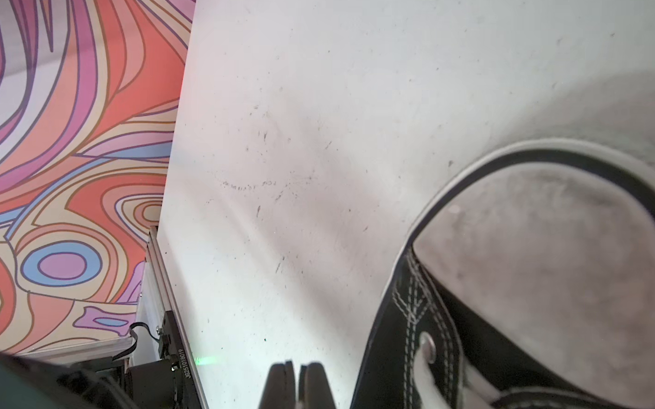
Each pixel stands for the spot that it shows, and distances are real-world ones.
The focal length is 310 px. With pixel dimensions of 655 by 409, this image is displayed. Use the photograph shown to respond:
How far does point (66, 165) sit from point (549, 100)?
0.635m

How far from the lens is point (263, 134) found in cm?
28.1

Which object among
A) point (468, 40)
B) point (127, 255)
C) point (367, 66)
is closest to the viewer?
point (468, 40)

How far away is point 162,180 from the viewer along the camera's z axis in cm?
58.7

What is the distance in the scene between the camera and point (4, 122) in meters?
0.421

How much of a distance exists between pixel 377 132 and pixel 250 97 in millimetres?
175

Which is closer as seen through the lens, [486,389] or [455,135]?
[486,389]

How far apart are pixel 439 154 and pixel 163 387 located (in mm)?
425

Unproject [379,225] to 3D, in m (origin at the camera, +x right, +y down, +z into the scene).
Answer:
(0.028, 0.011, 0.176)

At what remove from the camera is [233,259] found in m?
0.318

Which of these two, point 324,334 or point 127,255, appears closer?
point 324,334

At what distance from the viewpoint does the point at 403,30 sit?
170mm

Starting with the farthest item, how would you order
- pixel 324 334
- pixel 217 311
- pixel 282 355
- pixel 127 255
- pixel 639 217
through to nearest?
1. pixel 127 255
2. pixel 217 311
3. pixel 282 355
4. pixel 324 334
5. pixel 639 217

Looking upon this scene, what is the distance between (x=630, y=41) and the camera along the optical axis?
0.345 feet

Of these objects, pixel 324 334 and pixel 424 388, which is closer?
pixel 424 388

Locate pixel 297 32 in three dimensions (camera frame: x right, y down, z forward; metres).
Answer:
(-0.025, -0.129, 0.247)

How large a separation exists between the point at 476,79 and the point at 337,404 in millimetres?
186

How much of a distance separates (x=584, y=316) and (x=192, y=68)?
0.506 metres

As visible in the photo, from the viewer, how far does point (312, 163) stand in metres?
0.225

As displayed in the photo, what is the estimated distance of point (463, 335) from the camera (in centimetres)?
10.2

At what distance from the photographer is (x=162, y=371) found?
391mm

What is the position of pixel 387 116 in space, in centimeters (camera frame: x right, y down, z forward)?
(3.2, -4.5, 17.4)

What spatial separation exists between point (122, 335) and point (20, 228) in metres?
0.311
